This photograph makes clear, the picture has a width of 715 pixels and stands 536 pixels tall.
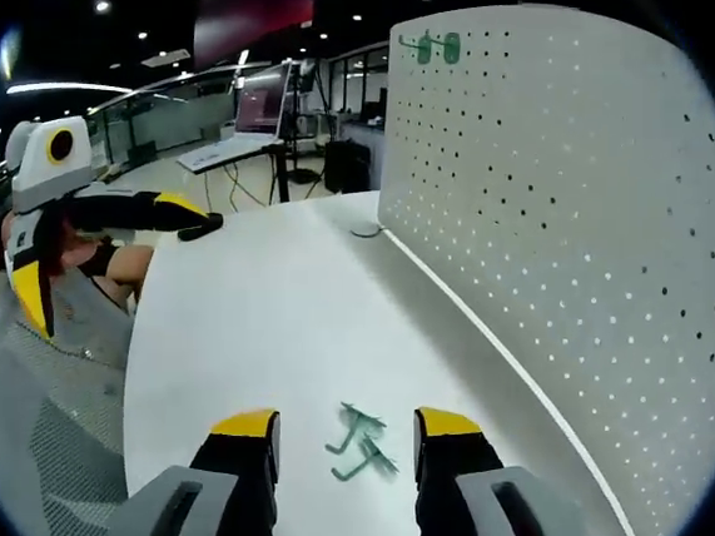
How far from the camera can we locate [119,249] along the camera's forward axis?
2.489 ft

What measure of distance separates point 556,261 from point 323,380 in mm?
244

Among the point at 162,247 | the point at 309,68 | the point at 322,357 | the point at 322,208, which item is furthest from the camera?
the point at 309,68

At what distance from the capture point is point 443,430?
0.078 metres

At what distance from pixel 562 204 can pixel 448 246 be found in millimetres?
168

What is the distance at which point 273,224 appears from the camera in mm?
485

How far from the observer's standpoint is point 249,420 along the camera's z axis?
0.272 feet

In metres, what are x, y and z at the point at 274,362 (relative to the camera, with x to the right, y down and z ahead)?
(-0.083, 0.094, 0.244)

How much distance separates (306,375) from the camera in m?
0.236

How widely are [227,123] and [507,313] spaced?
4.552 metres

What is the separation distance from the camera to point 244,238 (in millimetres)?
440

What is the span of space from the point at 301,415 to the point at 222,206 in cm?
281.1

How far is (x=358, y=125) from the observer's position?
2469mm

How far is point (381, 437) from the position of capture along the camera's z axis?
7.40 inches

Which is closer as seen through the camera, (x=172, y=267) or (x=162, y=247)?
(x=172, y=267)

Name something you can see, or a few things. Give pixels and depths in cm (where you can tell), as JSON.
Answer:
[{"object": "pegboard", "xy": [567, 206]}, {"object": "desk", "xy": [253, 328], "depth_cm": 27.7}, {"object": "hooks", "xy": [371, 451], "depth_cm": 17.7}]

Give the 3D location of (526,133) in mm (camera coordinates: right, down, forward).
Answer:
(154, -126, 182)

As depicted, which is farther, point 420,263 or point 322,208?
point 322,208
